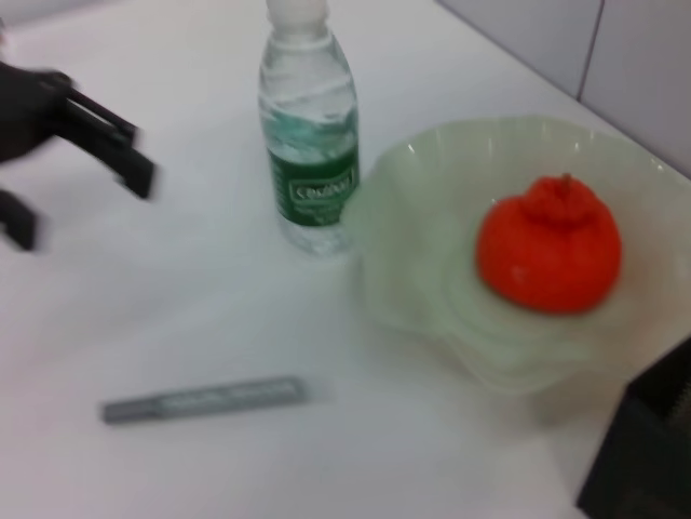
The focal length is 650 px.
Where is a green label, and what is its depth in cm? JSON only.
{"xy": [313, 191], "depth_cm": 41.2}
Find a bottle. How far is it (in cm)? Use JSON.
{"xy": [308, 100], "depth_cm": 37.1}
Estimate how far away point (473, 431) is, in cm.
36.2
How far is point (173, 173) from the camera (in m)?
0.524
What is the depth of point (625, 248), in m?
0.422
